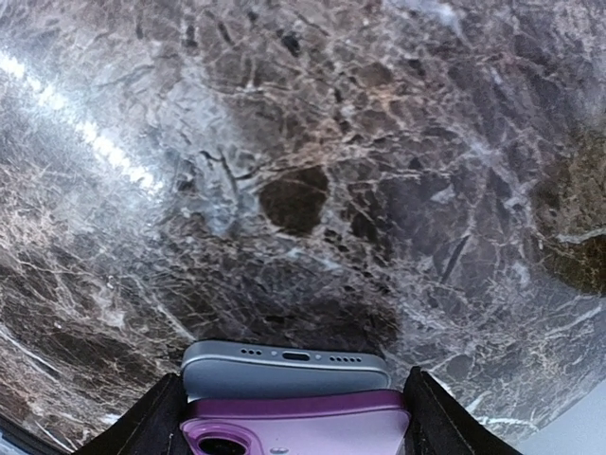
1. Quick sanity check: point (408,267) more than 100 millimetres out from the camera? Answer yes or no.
no
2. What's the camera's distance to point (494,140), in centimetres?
~7 centimetres
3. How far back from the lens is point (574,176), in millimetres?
~75 millimetres
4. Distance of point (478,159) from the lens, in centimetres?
~7 centimetres
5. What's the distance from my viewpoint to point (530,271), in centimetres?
~9 centimetres
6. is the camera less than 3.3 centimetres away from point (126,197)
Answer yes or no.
no
